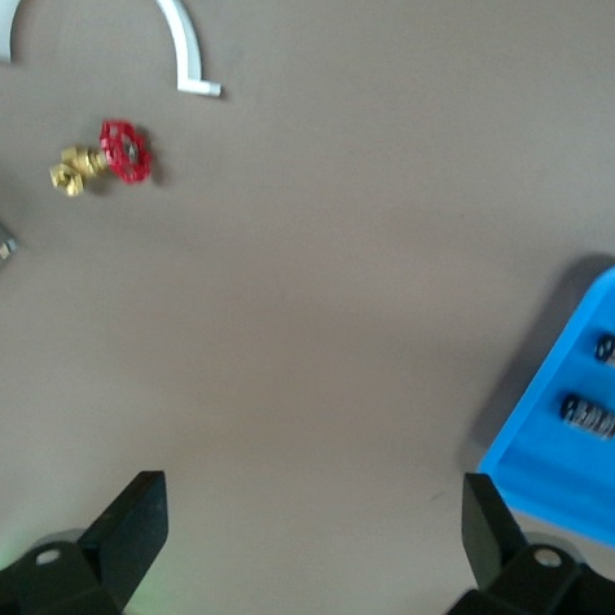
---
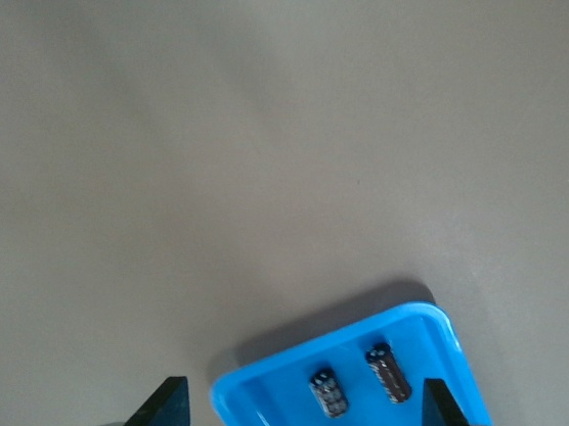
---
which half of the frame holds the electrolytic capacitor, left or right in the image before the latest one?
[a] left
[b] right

b

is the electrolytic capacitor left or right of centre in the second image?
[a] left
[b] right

b

